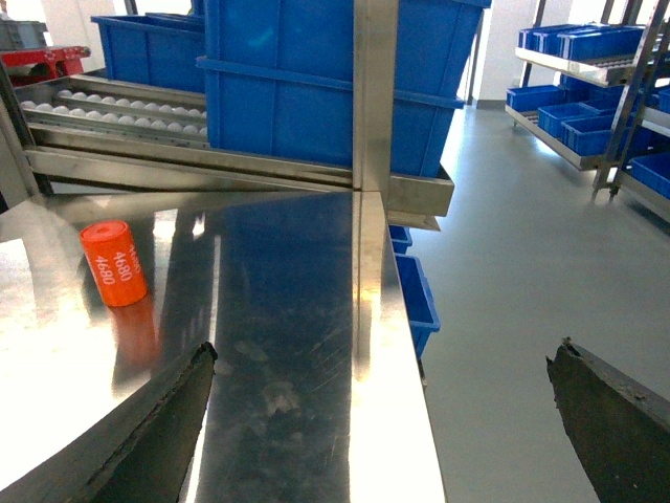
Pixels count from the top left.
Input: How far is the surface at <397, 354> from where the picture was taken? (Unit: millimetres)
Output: About 391 mm
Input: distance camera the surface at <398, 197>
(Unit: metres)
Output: About 0.808 m
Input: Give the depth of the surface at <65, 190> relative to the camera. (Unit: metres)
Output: About 0.807 m
